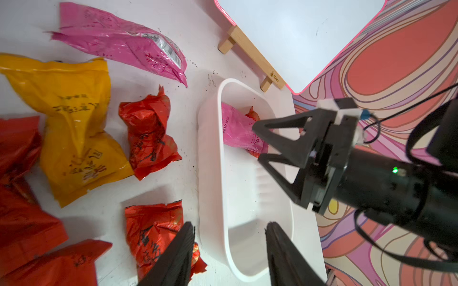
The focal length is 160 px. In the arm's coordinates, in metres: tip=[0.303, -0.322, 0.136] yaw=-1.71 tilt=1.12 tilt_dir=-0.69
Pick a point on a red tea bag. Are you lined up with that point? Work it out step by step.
Red tea bag: at (67, 267)
Where the gripper would land if lowered vertically: (161, 225)
Error right in the picture ~ -0.059 m
Error up in the picture ~ -0.021 m
Picture right, in the arm's axes = (cos(yaw), sin(yaw)) = (cos(-1.71), sin(-1.71)) = (-0.139, -0.990)
Picture up, in the arm's axes = (-sin(yaw), cos(yaw)) = (0.990, -0.139)
Move = error right * picture right + error up * picture up = -0.059 * (-0.139, -0.990) + (-0.021) * (0.990, -0.139) = (-0.013, 0.061) m
Goal = tip + move = (0.303, -0.322) + (-0.013, 0.061) = (0.290, -0.261) m
Distance to move = sqrt((-0.013)**2 + 0.061**2) = 0.062 m
Lined up (within 0.02 m)? 0.062 >= 0.02, so no
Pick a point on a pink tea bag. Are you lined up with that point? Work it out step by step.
Pink tea bag: at (108, 37)
Where the gripper would land if lowered vertically: (161, 225)
Error right in the picture ~ -0.080 m
Error up in the picture ~ 0.156 m
Picture right, in the arm's axes = (cos(yaw), sin(yaw)) = (cos(-1.71), sin(-1.71)) = (-0.139, -0.990)
Picture up, in the arm's axes = (-sin(yaw), cos(yaw)) = (0.990, -0.139)
Move = error right * picture right + error up * picture up = -0.080 * (-0.139, -0.990) + 0.156 * (0.990, -0.139) = (0.166, 0.058) m
Goal = tip + move = (0.303, -0.322) + (0.166, 0.058) = (0.469, -0.264) m
Distance to move = sqrt(0.166**2 + 0.058**2) = 0.176 m
Lined up (within 0.02 m)? 0.176 >= 0.02, so no
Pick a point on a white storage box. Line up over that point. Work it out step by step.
White storage box: at (242, 199)
Where the gripper would land if lowered vertically: (161, 225)
Error right in the picture ~ 0.158 m
Error up in the picture ~ 0.031 m
Picture right, in the arm's axes = (cos(yaw), sin(yaw)) = (cos(-1.71), sin(-1.71)) = (-0.139, -0.990)
Picture up, in the arm's axes = (-sin(yaw), cos(yaw)) = (0.990, -0.139)
Move = error right * picture right + error up * picture up = 0.158 * (-0.139, -0.990) + 0.031 * (0.990, -0.139) = (0.009, -0.161) m
Goal = tip + move = (0.303, -0.322) + (0.009, -0.161) = (0.312, -0.483) m
Distance to move = sqrt(0.009**2 + (-0.161)**2) = 0.161 m
Lined up already (within 0.02 m)? 0.161 >= 0.02, so no
